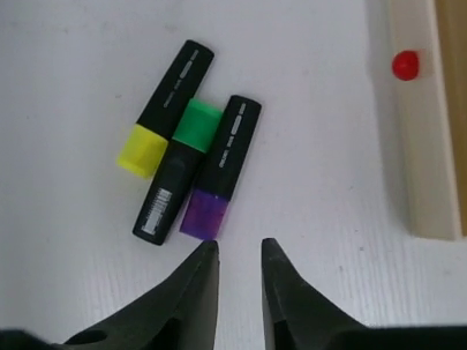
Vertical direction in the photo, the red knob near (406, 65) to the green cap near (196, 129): down.
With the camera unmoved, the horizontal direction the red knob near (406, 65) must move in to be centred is left.
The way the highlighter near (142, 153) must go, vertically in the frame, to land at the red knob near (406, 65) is up.
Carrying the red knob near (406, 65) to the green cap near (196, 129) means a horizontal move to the left in the frame.
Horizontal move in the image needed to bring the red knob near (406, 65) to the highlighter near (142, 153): left.
